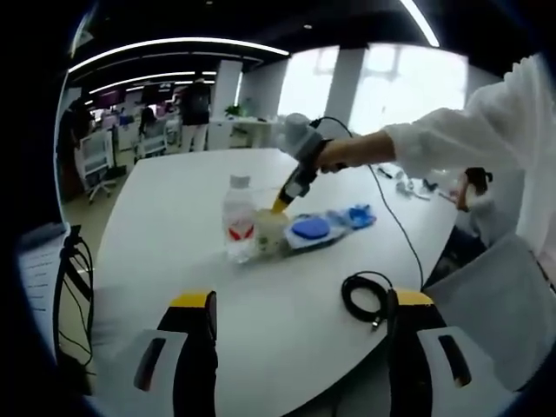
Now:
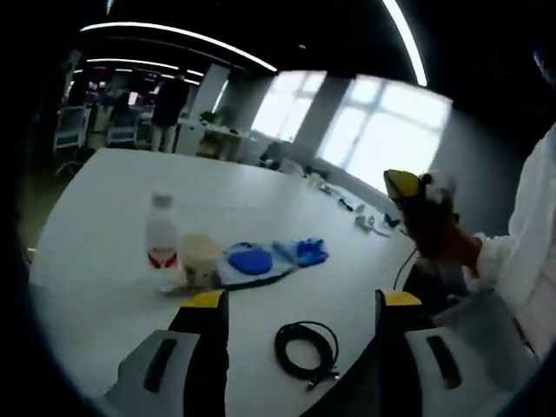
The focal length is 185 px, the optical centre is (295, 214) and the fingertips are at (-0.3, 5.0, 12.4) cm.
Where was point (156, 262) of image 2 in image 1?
[237, 235]
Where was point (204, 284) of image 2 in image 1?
[274, 252]
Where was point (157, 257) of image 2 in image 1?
[238, 230]
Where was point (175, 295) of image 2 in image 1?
[252, 264]
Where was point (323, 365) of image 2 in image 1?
[383, 308]
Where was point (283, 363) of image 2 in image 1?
[350, 308]
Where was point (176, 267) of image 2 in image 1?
[252, 238]
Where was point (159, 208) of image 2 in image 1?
[237, 187]
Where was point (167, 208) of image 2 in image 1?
[245, 187]
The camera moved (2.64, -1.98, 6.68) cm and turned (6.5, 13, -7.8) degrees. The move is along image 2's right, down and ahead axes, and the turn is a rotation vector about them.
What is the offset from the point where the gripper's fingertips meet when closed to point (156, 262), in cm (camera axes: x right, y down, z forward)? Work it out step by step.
Same point in image 1: (237, 235)
Lens distortion: too large to triangulate
Estimated depth ≈ 20.4 cm
Right of the camera ≈ -20.0 cm
Down from the camera ≈ 6.9 cm
Offset = (right, down, depth) - fingertips = (-20.0, 6.9, 20.4) - (-0.3, 5.0, 12.4) = (-19.7, 1.9, 8.0) cm
If I closed now, would that point be between the fingertips? no
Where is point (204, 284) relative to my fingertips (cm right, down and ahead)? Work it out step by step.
Same point in image 1: (274, 252)
Lens distortion: too large to triangulate
Estimated depth ≈ 29.2 cm
Right of the camera ≈ -16.7 cm
Down from the camera ≈ 12.8 cm
Offset = (right, down, depth) - fingertips = (-16.7, 12.8, 29.2) - (-0.3, 5.0, 12.4) = (-16.4, 7.8, 16.8) cm
If I closed now, would that point be between the fingertips? no
